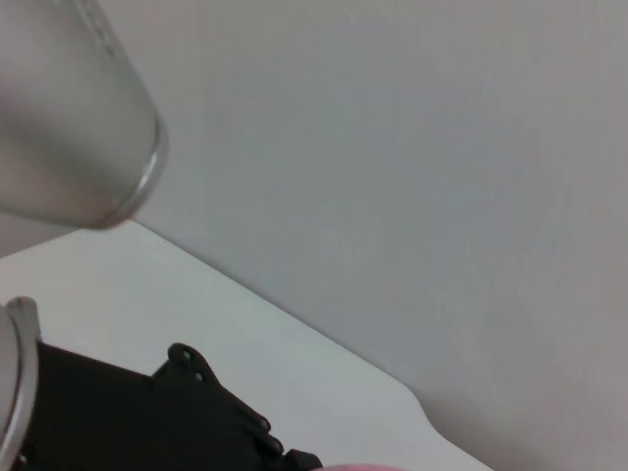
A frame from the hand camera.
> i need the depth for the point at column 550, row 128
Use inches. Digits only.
15.3
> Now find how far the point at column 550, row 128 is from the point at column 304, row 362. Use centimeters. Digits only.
27.7
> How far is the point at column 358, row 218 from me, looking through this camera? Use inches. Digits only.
20.4
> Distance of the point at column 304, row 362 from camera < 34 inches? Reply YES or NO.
YES
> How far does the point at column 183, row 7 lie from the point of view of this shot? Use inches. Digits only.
22.7
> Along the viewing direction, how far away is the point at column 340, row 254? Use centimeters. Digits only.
54.5
